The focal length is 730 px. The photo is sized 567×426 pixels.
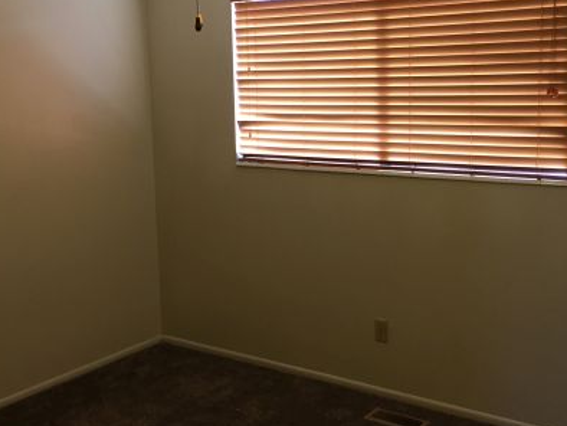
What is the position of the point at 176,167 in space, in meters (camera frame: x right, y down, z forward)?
(-0.62, -0.26, 4.23)

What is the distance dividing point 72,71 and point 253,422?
6.57 ft

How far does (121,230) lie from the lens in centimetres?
419

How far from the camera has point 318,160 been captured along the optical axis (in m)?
3.69

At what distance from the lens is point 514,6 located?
298 cm

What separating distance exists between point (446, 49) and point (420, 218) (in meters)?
0.77

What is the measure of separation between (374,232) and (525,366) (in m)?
0.92

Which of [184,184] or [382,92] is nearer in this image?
[382,92]

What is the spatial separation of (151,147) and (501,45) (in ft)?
7.02

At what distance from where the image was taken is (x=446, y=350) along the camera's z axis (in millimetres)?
3411

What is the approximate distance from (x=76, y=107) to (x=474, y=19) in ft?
6.82

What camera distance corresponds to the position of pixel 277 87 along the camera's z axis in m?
3.78

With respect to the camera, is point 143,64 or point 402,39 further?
point 143,64

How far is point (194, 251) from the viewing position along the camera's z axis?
13.9 ft

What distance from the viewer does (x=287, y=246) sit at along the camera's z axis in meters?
3.87

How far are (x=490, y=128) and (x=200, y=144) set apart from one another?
167 cm

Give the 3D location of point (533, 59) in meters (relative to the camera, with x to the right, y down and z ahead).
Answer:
(1.04, -0.64, 2.97)

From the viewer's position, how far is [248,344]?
4123mm

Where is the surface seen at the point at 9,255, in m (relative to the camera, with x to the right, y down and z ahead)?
(-1.34, 0.21, 3.63)

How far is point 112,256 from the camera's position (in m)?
4.16
